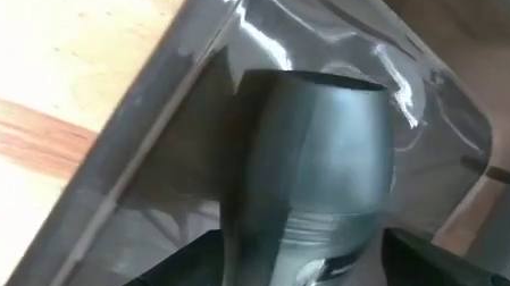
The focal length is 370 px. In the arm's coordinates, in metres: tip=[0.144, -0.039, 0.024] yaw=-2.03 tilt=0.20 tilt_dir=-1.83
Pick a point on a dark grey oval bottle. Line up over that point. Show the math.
Dark grey oval bottle: at (312, 200)
Going straight down, the gripper lands at: (312, 248)
Offset right in the picture ≈ -0.006 m
Offset up in the picture ≈ 0.023 m
Picture right, in the arm's axes = (cos(yaw), sin(yaw)) = (cos(-2.03), sin(-2.03)) = (-0.443, -0.896)
Picture up, in the arm's axes = (-sin(yaw), cos(yaw)) = (0.896, -0.443)
Move = offset right · picture right + offset up · picture up = -0.006 · (-0.443, -0.896) + 0.023 · (0.896, -0.443) = (0.023, -0.005) m
New position = tip + move = (0.144, -0.039) + (0.023, -0.005) = (0.167, -0.044) m
Distance to move = √(0.023² + (-0.005)²) = 0.024 m
Lined up already (within 0.02 m)? 0.024 ≥ 0.02, so no
